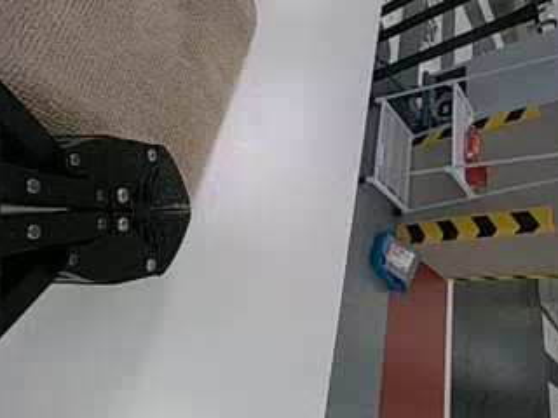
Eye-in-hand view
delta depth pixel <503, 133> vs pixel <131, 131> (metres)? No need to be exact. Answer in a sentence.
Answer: Pixel <503, 133> is 1.8m farther back.
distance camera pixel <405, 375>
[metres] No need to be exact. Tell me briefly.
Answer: About 2.0m from the camera.
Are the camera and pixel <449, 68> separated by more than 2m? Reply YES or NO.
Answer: YES
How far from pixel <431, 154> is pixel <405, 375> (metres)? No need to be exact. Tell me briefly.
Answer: Roughly 1.3m in a straight line.
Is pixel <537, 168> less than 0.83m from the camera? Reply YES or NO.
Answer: NO
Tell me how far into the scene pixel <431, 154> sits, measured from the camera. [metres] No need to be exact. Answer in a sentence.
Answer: That's 2.2m.
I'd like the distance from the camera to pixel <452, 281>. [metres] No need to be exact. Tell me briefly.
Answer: Somewhere near 2.7m.
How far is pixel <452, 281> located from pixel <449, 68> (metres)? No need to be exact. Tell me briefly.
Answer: Approximately 1.6m.
